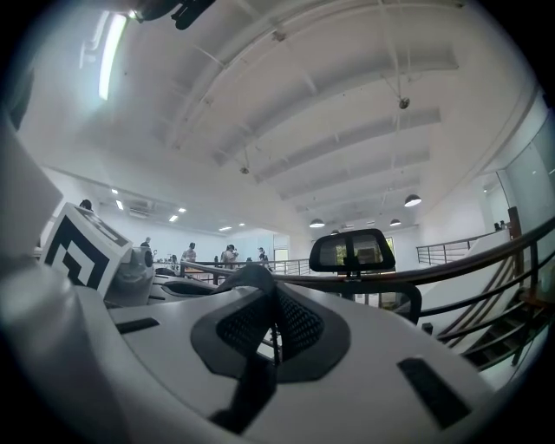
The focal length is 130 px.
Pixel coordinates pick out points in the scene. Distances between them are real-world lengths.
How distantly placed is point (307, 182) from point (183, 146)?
381.0 centimetres

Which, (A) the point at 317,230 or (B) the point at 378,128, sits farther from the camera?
(A) the point at 317,230

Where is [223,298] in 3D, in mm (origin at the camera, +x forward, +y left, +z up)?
(75, 35, -53)

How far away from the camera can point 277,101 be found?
74.48 inches

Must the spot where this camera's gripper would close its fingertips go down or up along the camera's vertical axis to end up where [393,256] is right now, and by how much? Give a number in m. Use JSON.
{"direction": "down", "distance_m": 0.080}

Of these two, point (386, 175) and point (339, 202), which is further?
point (339, 202)

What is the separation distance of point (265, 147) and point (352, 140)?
7.111ft

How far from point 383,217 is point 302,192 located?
3.955 meters

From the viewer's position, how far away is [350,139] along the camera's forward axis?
8.760ft

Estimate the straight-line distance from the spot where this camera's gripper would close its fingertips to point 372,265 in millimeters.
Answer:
530

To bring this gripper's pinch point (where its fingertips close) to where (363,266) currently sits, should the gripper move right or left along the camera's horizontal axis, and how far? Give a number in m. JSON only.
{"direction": "right", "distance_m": 0.368}

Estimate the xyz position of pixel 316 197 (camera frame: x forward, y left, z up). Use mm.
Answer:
(4946, -1520, 847)

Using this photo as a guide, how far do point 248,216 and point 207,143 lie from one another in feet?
7.679

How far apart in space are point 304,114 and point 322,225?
3264 mm

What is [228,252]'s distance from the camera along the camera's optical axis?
381.0cm

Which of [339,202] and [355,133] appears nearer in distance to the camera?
[355,133]

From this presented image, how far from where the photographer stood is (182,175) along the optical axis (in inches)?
102.49

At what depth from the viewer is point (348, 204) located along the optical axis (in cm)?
489.5

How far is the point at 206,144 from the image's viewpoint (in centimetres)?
257.4

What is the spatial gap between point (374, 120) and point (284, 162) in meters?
2.549

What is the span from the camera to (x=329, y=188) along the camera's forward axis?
4.429 meters

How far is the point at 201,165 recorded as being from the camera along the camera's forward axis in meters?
2.932

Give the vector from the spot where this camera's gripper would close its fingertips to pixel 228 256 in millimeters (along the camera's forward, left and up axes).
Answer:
(3621, 1461, -1074)

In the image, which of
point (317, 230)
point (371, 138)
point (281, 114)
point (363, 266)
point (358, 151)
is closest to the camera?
point (363, 266)

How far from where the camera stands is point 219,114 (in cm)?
196.8

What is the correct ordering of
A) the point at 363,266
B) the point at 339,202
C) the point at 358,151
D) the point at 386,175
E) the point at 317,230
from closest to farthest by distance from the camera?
the point at 363,266, the point at 358,151, the point at 386,175, the point at 339,202, the point at 317,230

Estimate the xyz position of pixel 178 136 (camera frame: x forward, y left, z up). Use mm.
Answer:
(2080, 2075, 1731)
